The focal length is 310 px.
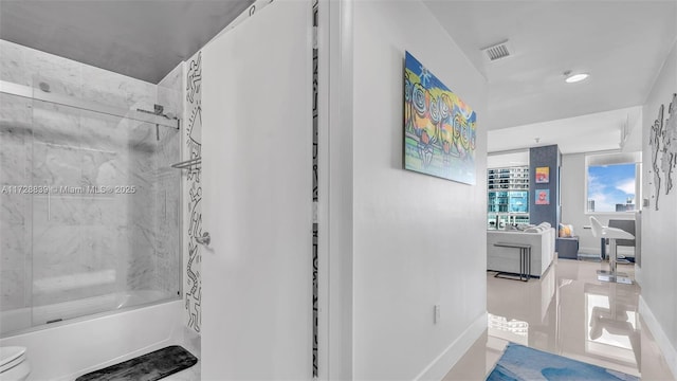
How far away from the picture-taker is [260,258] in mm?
1444

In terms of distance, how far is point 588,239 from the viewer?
7.67 m

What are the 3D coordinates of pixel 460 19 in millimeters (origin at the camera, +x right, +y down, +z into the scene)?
(803, -1122, 2047)

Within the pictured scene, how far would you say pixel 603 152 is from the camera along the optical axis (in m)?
7.62

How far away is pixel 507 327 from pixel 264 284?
253 centimetres

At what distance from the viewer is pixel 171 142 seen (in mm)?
2850

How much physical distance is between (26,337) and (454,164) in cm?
304

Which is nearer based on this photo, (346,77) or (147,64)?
(346,77)

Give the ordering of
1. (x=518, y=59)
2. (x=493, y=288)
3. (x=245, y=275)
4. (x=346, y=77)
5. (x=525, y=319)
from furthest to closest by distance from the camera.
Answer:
(x=493, y=288), (x=525, y=319), (x=518, y=59), (x=245, y=275), (x=346, y=77)

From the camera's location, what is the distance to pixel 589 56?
2545 mm

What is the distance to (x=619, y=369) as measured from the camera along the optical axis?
216cm

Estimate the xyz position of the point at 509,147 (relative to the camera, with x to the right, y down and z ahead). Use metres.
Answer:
(4.21, -1.06, 7.68)

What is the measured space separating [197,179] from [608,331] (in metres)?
3.78

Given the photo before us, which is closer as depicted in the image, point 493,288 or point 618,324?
point 618,324

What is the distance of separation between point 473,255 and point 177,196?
8.62 feet

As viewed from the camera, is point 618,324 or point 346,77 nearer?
point 346,77

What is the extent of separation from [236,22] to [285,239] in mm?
1647

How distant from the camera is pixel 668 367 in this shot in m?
2.20

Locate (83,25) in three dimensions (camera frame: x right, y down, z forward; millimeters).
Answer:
(-1814, -1168, 2213)

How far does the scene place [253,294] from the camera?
1.48 metres

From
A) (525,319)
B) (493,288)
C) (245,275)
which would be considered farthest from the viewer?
(493,288)

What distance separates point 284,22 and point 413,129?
824 millimetres

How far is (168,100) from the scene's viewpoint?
2963 millimetres
